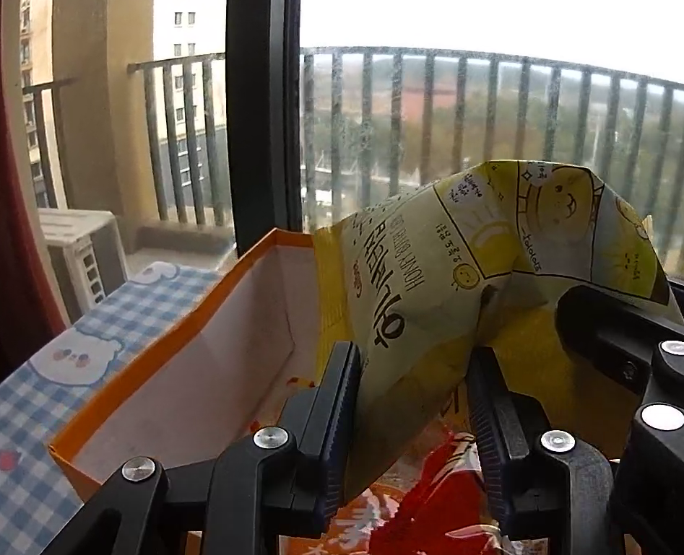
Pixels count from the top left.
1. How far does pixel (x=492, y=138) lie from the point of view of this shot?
21.6 in.
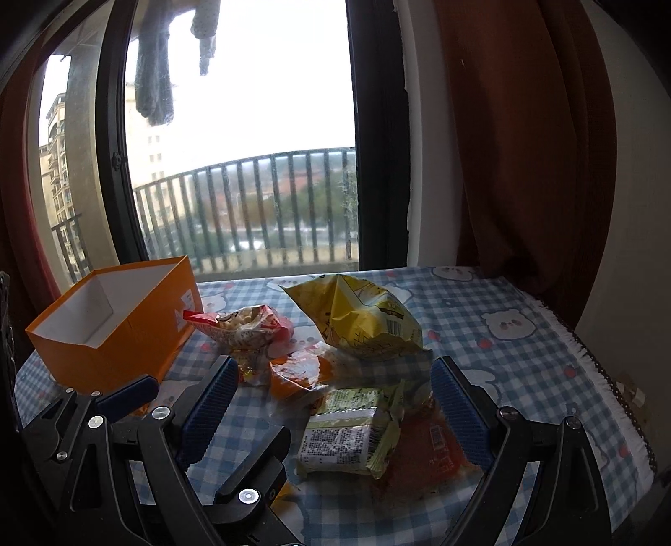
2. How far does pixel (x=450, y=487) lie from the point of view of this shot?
6.1 in.
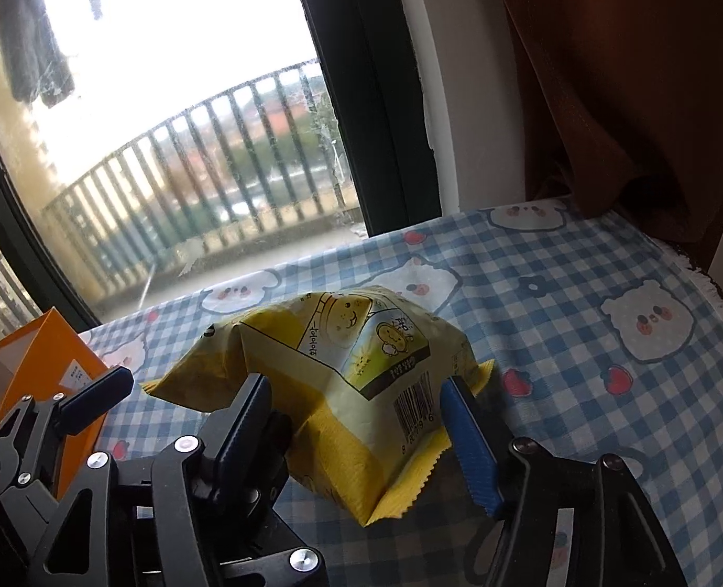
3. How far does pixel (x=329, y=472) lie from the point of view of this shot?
3.4 in.
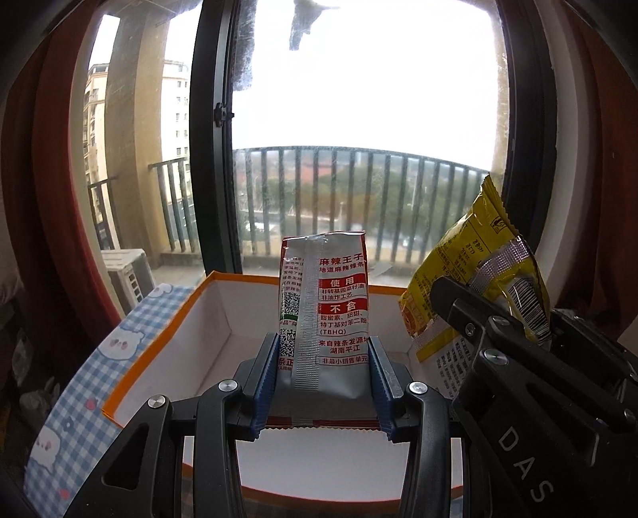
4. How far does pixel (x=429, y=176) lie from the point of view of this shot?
20.0 in.
